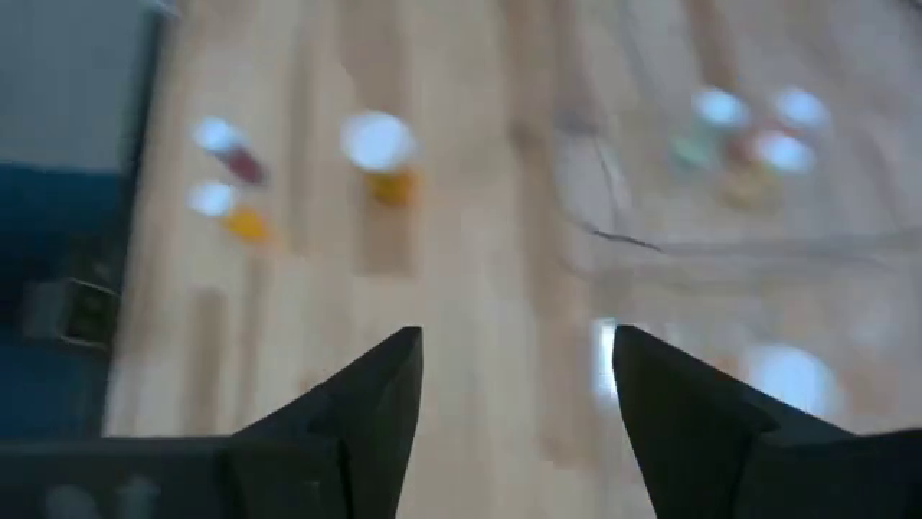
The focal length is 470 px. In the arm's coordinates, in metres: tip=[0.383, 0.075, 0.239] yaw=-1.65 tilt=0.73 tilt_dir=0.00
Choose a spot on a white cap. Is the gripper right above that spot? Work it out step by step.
White cap: at (378, 144)
Going straight down, the gripper lands at: (502, 408)
Offset right in the picture: about -0.084 m
Offset up in the picture: about 0.171 m
Picture right, in the arm's axes = (cos(yaw), sin(yaw)) = (cos(-1.65), sin(-1.65)) = (-0.079, -0.997)
Picture up, in the arm's axes = (-sin(yaw), cos(yaw)) = (0.997, -0.079)
Move = offset right * picture right + offset up * picture up = -0.084 * (-0.079, -0.997) + 0.171 * (0.997, -0.079) = (0.177, 0.070) m
Target = tip + move = (0.383, 0.075) + (0.177, 0.070) = (0.560, 0.145) m
Distance to move = sqrt(0.177^2 + 0.070^2) = 0.190 m
Lined up (within 0.02 m)? 0.190 >= 0.02, so no
